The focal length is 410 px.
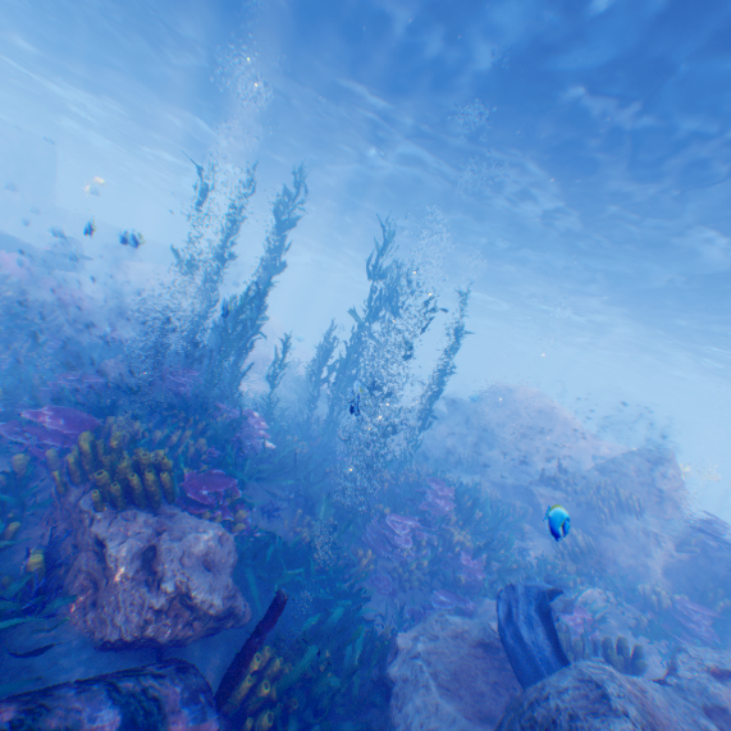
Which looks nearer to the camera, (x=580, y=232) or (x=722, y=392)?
(x=580, y=232)

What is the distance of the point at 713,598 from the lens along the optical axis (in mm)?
9786

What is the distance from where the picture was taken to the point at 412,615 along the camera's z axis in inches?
341

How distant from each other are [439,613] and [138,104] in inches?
1139

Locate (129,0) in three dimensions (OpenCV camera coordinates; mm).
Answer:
(-8193, -12682, 14422)

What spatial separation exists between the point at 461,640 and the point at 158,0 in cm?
1995

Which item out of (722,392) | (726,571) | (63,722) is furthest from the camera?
(722,392)

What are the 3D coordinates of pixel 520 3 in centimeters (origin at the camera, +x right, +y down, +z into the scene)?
(345, -807, 917)

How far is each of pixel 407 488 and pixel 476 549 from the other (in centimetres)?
253

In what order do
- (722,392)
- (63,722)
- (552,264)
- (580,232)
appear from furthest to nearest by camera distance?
(722,392) → (552,264) → (580,232) → (63,722)

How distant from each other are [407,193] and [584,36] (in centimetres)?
1270

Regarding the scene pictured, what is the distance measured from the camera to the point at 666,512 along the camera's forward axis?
43.3ft

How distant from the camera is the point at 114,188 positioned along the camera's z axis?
57167 mm

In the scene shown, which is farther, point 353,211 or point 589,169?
point 353,211

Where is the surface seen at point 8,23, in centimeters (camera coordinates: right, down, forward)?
(-1693, -1619, 1969)

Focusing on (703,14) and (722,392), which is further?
(722,392)

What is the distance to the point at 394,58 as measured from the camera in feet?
40.4

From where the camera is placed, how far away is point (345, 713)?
5576mm

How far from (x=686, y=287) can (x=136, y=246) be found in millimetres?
23620

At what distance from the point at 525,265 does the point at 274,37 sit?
1837 centimetres

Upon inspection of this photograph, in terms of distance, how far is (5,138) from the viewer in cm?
3278

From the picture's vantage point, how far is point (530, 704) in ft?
13.7

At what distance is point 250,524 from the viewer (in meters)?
7.74
